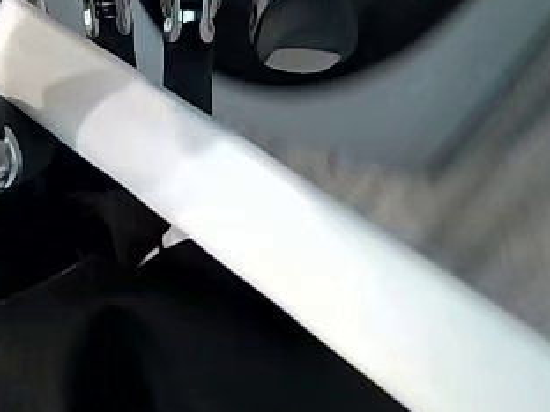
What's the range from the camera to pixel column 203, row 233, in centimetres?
about 12.6 centimetres
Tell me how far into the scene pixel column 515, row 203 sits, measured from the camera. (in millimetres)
about 757 millimetres
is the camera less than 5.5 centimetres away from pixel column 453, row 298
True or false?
false
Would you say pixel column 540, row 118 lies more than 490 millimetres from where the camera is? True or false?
true
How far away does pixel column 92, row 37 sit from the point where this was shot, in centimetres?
about 15.6 centimetres
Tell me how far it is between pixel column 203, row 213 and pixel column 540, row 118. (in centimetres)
about 70.3 centimetres
